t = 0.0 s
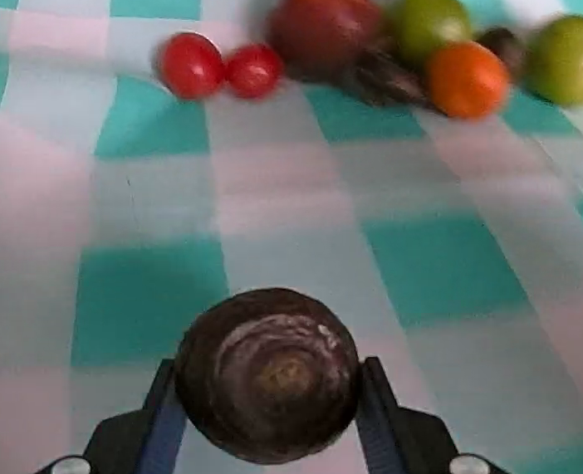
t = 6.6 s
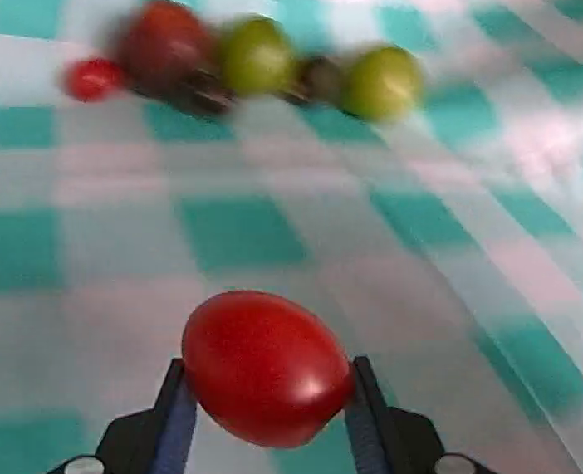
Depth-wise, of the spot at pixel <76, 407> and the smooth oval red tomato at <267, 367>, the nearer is the smooth oval red tomato at <267, 367>.
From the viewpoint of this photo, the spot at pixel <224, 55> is 342 mm away.
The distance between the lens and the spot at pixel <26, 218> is 225 mm.
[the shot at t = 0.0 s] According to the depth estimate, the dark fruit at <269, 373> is 104 mm from the camera.
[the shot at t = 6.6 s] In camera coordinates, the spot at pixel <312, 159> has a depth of 331 mm.
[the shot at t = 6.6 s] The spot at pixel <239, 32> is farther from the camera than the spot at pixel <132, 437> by 254 mm.
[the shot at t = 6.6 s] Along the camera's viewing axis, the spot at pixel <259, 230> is 261 mm out.
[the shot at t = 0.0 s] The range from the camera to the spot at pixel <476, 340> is 173 mm.
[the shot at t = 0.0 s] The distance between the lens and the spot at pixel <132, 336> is 167 mm.
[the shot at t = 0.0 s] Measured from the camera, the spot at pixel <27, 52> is 231 mm away.
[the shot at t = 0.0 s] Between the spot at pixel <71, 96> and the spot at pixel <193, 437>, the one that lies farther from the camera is the spot at pixel <71, 96>.
